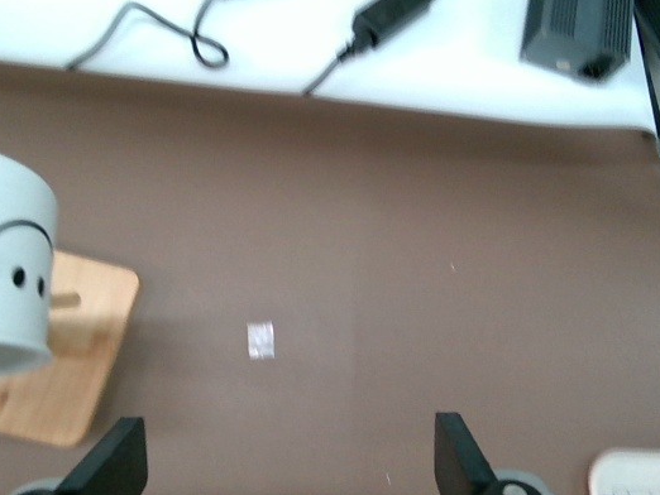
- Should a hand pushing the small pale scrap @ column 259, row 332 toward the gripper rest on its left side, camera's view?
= yes
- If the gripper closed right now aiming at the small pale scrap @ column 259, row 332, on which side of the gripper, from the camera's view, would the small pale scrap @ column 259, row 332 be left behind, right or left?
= left
